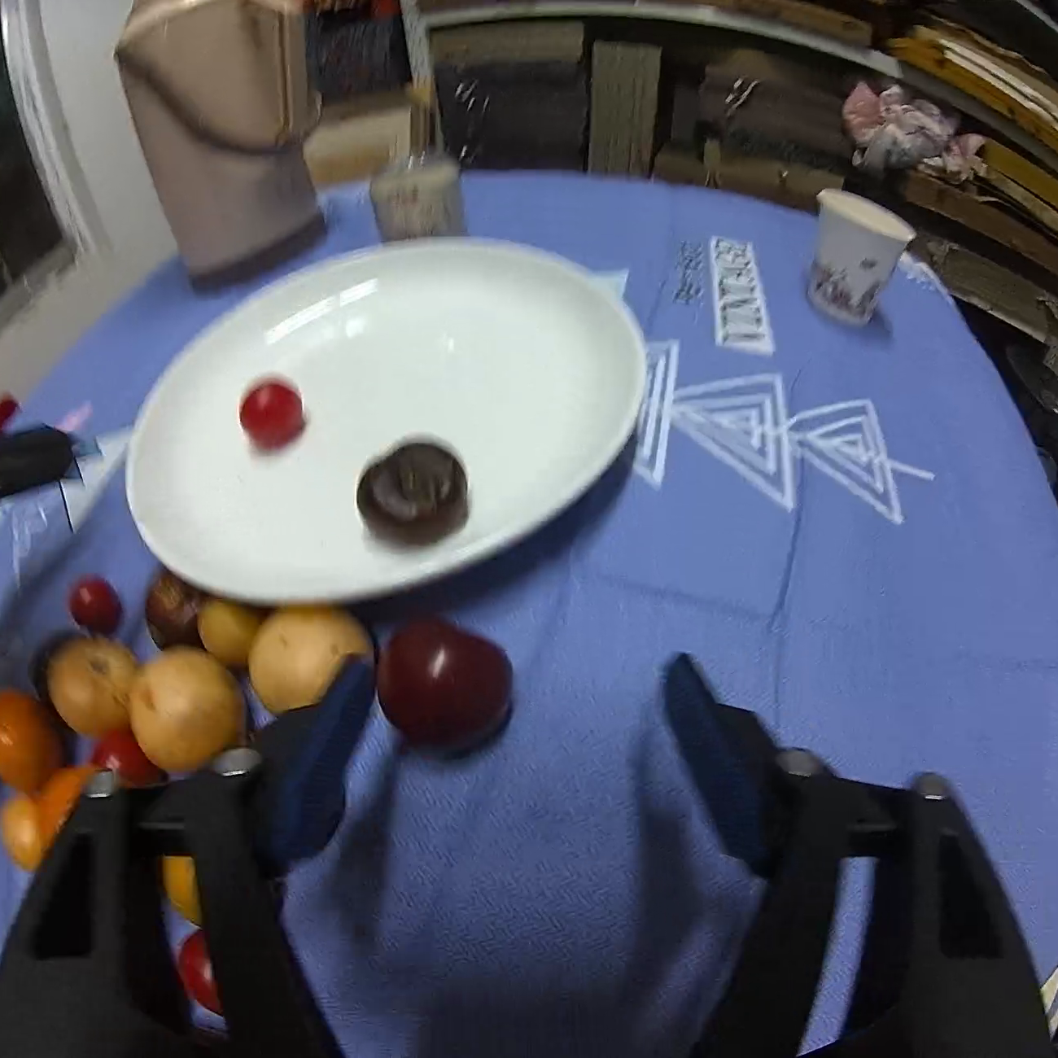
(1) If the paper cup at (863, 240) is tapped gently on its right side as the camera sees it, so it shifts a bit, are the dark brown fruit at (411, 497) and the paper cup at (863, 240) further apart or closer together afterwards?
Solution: closer together
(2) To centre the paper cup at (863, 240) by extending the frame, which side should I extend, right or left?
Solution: right
